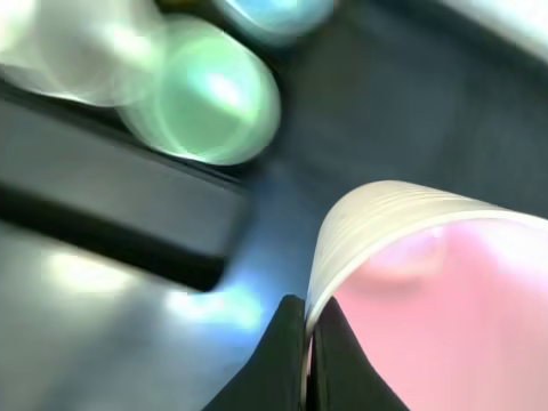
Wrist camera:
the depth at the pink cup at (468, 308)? About 13.4 centimetres.
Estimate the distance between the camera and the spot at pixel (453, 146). About 34.3 centimetres.
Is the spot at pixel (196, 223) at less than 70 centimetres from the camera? Yes.
